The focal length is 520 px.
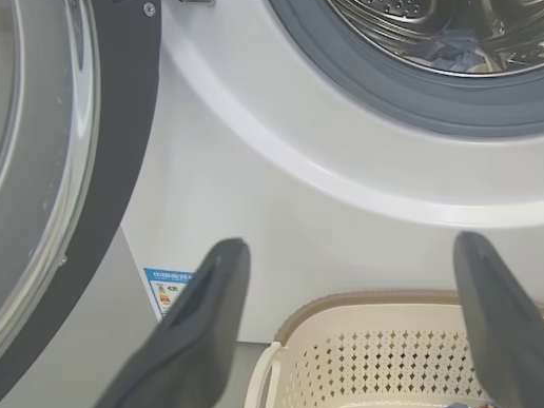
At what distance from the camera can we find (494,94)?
1.159 ft

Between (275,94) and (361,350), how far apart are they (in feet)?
0.867

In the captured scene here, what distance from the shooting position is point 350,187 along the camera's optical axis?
1.336ft

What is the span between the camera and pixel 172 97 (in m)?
0.368

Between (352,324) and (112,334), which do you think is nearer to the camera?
(352,324)

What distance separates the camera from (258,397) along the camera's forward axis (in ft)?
1.281

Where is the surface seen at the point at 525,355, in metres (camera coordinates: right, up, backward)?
(0.036, -0.022, -0.071)

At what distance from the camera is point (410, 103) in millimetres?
356

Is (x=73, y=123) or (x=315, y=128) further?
(x=315, y=128)

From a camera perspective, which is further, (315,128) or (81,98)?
(315,128)

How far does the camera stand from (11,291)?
7.55 inches

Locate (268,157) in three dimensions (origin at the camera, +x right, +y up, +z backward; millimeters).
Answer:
(-2, 34, -388)

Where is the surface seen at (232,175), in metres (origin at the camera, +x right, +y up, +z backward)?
(-0.029, 0.022, -0.408)

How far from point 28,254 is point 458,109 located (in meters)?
0.279

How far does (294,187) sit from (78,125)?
224 millimetres

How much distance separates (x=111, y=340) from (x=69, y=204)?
17.80 inches

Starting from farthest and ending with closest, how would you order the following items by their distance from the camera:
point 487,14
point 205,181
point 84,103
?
point 487,14 → point 205,181 → point 84,103

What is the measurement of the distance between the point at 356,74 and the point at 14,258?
0.233m

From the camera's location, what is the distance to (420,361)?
1.653 ft

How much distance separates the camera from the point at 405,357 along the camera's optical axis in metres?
0.502

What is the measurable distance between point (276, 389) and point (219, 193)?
0.527ft

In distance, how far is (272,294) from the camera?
50.6 cm

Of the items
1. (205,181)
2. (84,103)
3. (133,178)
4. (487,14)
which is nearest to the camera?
(84,103)
